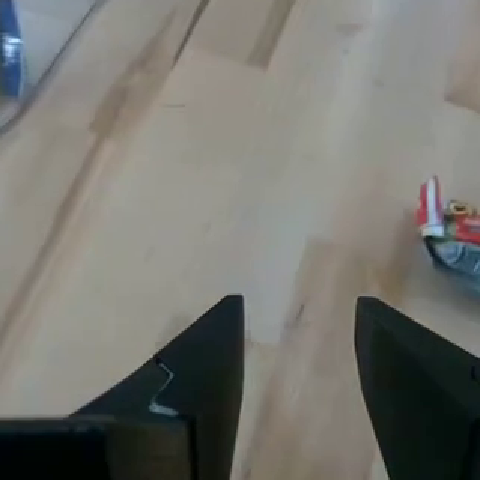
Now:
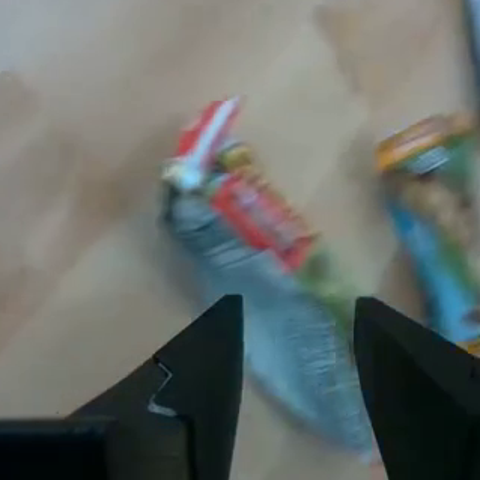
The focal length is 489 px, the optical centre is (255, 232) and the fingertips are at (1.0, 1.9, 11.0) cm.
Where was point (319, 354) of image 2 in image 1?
out of view
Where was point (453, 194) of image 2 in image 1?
out of view
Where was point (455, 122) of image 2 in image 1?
out of view
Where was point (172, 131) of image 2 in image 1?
[410, 216]
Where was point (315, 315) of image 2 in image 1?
out of view
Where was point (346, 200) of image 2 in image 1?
out of view
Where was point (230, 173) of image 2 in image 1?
[458, 218]
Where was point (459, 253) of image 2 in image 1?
out of view
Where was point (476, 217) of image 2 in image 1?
out of view
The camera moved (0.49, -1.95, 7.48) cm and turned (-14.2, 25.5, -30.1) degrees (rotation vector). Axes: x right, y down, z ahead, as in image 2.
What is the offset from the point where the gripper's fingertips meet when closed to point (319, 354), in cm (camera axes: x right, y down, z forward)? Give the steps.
Match in image 1: out of view, so can't triangulate
Depth ≈ 14.2 cm
Right of the camera = (x - centre x) * depth / focal length = (319 - 255) * 14.2 / 489 = 1.9 cm
Down from the camera = (y - centre y) * depth / focal length = (354 - 232) * 14.2 / 489 = 3.5 cm
Offset = (right, down, depth) - fingertips = (1.9, 3.5, 14.2) - (1.0, 1.9, 11.0) = (0.9, 1.6, 3.2) cm
Would the fingertips close on that exact spot? no
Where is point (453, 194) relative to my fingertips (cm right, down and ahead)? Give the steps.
Match in image 1: out of view, so can't triangulate
Depth ≈ 17.8 cm
Right of the camera = (x - centre x) * depth / focal length = (453 - 255) * 17.8 / 489 = 7.2 cm
Down from the camera = (y - centre y) * depth / focal length = (194 - 232) * 17.8 / 489 = -1.4 cm
Offset = (right, down, depth) - fingertips = (7.2, -1.4, 17.8) - (1.0, 1.9, 11.0) = (6.2, -3.3, 6.8) cm
Would the fingertips close on that exact spot? no
